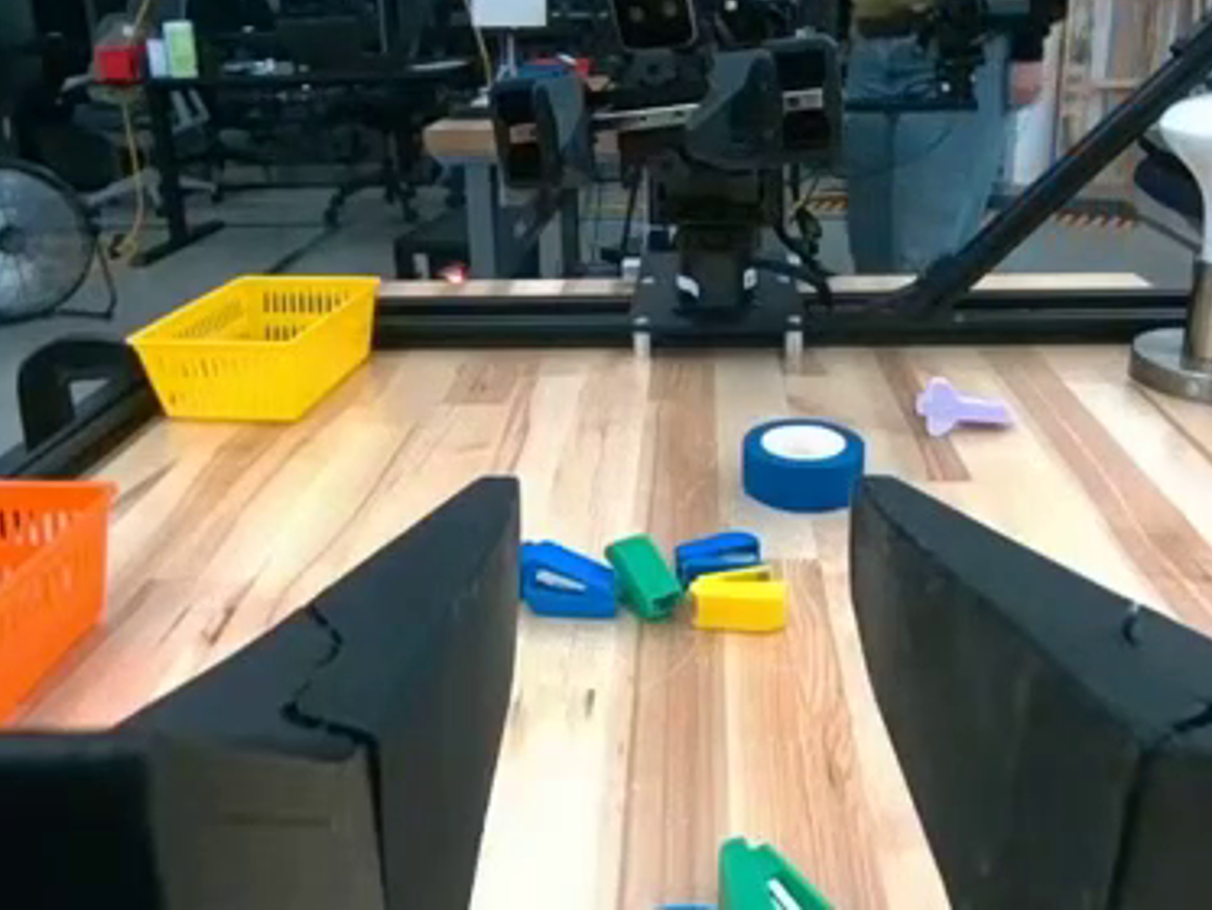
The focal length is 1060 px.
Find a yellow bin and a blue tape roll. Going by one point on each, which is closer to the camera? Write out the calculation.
Yellow bin: pixel (251, 352), depth ≈ 64.0 cm
Blue tape roll: pixel (800, 453), depth ≈ 53.6 cm
Compare the depths: 53.6 < 64.0
Closer: blue tape roll
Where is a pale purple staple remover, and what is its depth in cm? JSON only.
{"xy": [953, 411], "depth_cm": 62.1}
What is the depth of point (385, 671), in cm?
6.5
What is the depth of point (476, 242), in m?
2.15
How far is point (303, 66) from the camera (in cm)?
398.6
